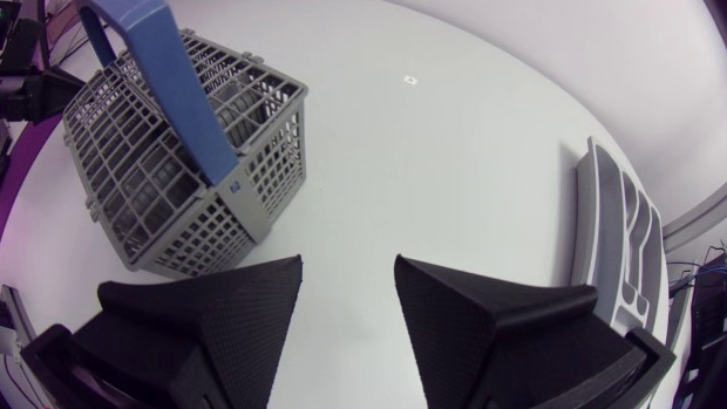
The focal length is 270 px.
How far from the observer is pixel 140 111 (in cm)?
12.7

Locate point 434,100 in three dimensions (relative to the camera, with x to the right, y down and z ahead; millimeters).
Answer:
(98, -141, 335)

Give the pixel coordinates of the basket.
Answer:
(163, 159)

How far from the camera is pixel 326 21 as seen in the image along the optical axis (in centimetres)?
39.0

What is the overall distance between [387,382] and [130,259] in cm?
21.1

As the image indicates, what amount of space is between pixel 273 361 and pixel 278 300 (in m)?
0.024

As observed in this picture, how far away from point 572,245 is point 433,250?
21.9 centimetres

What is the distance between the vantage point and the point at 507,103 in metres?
0.365

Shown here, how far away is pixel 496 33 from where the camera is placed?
1.433ft

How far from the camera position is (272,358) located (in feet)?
0.258

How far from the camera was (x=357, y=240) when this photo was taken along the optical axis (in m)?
0.242

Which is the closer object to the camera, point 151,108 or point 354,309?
point 151,108

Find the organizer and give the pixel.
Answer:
[622, 253]

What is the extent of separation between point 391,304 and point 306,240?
94mm

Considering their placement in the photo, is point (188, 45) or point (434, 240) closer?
point (188, 45)

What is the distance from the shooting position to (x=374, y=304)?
221 mm

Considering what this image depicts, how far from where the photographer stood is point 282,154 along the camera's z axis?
173 millimetres

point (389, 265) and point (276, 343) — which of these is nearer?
point (276, 343)

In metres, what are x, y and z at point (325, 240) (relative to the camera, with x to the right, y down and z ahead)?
(-0.034, 0.033, 0.238)
